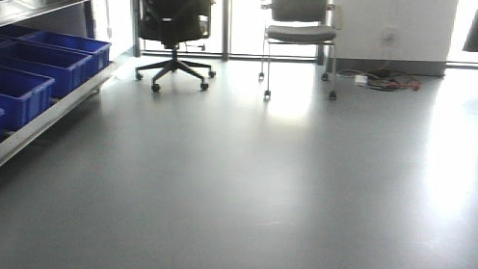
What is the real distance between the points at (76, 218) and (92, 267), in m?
0.35
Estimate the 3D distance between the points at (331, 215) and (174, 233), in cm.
62.1
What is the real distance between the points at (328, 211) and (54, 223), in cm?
106.6
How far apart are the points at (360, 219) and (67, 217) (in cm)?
113.0
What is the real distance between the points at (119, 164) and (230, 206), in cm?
65.9
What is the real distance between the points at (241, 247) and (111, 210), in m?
0.54
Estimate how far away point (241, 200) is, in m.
2.00
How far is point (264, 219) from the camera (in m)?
1.82
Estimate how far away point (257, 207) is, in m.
1.92
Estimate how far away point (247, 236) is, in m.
1.69
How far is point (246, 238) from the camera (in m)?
1.69
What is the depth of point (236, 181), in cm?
212.0
